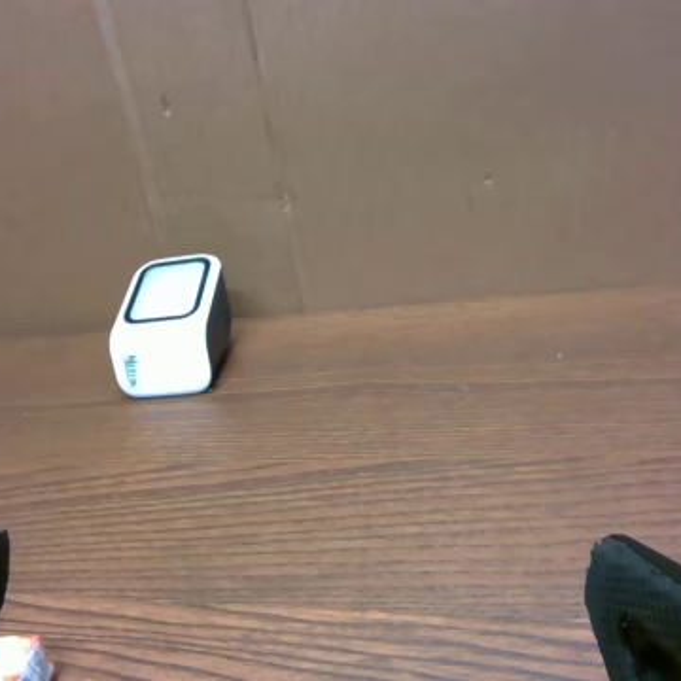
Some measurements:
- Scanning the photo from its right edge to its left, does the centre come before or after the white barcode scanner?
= before
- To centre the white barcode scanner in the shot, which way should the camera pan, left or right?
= left
